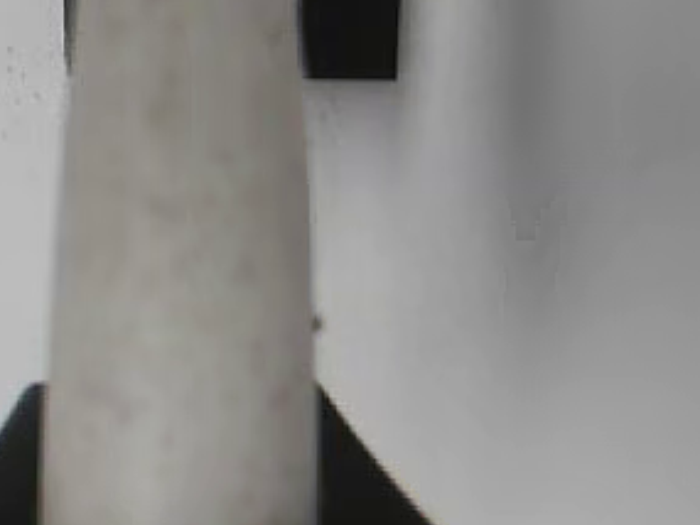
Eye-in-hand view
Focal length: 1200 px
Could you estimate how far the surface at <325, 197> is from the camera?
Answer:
11.8in
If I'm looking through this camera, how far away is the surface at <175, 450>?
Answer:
2.8in
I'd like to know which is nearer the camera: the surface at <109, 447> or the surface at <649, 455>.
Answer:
the surface at <109, 447>
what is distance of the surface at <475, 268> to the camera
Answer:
12.2in
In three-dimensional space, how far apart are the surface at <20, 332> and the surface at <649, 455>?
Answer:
6.6in
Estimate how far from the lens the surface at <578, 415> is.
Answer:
12.8in
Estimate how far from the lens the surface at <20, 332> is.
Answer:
12.3in
